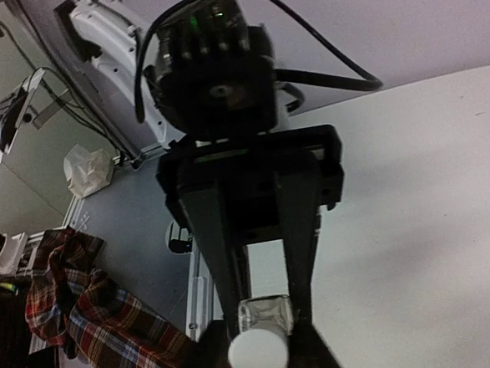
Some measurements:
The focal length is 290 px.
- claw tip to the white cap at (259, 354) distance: 24 mm
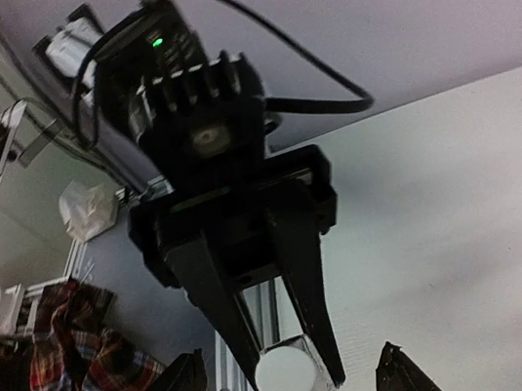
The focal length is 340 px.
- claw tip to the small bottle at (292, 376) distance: 15 mm
